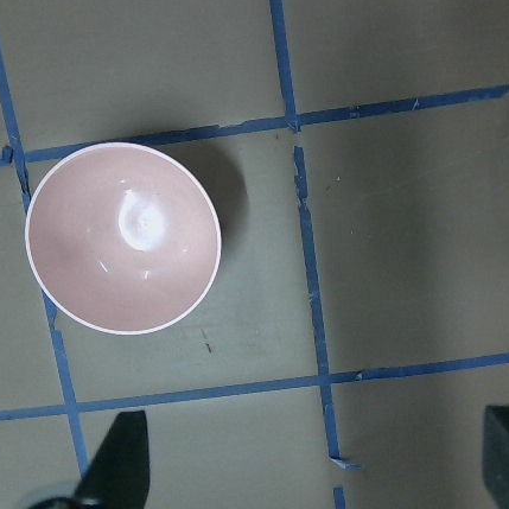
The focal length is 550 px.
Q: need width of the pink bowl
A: Approx. 0.149 metres
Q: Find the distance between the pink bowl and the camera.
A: Approx. 0.475 metres
